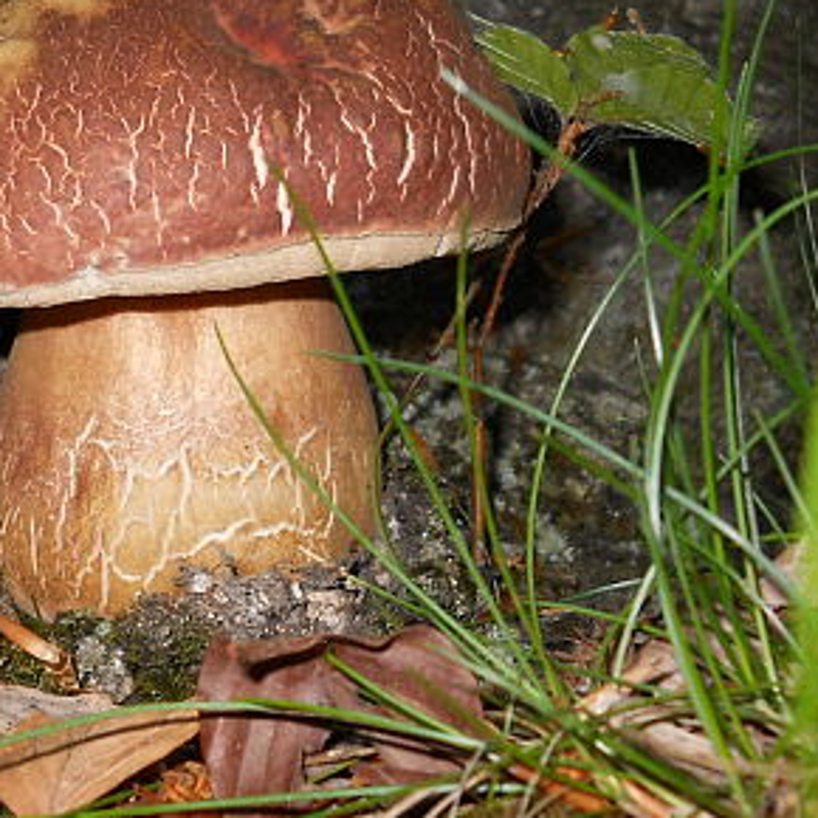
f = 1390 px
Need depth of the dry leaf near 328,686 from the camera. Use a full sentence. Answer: The dry leaf near 328,686 appears at a camera distance of 21.4 centimetres.
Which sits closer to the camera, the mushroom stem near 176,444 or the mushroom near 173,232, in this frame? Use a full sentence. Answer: The mushroom stem near 176,444 and the mushroom near 173,232 differ in depth, and the closer of them is the mushroom.
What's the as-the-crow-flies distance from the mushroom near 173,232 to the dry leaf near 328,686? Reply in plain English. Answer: Straight-line distance, the mushroom near 173,232 to the dry leaf near 328,686: 7.5 centimetres.
